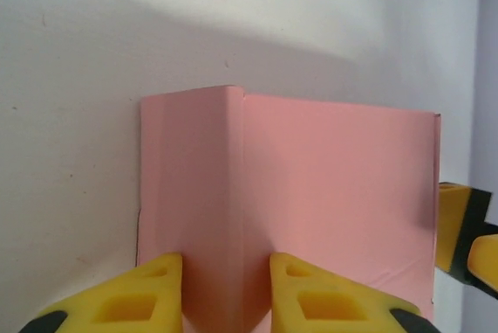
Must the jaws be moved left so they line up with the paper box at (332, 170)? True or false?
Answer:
false
